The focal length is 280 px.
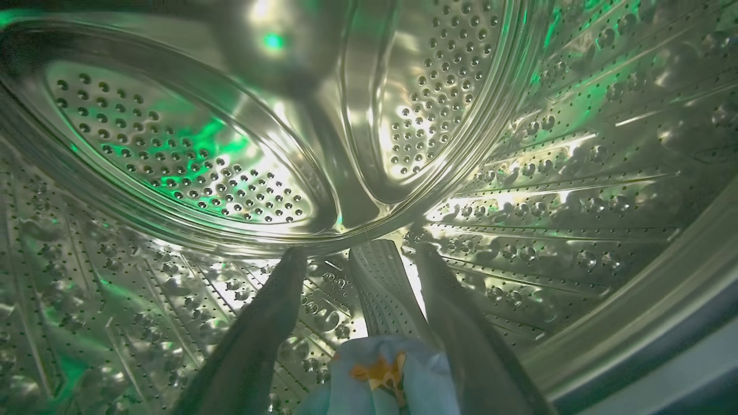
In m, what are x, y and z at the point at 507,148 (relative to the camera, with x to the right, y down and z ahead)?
(0.139, -0.049, 0.277)

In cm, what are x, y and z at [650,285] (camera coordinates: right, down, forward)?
(11.4, 3.5, 10.7)

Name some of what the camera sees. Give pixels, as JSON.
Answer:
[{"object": "pale blue garment", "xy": [387, 375]}]

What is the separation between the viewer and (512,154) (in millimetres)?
271

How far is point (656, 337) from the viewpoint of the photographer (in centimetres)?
9.5

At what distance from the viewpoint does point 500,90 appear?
27.2 cm

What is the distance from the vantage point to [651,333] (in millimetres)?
97

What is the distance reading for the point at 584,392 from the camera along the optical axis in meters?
0.104

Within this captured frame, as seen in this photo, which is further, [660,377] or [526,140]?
[526,140]

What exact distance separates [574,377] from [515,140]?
214 mm

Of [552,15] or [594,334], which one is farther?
[552,15]

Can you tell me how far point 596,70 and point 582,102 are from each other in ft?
0.082

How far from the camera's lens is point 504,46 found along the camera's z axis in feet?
0.835

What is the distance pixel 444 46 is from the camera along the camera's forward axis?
26.4 centimetres

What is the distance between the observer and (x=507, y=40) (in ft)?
0.822

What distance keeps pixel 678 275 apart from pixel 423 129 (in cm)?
22.2

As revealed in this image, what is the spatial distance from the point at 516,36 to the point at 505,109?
0.064 m

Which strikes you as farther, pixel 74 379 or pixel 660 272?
pixel 74 379
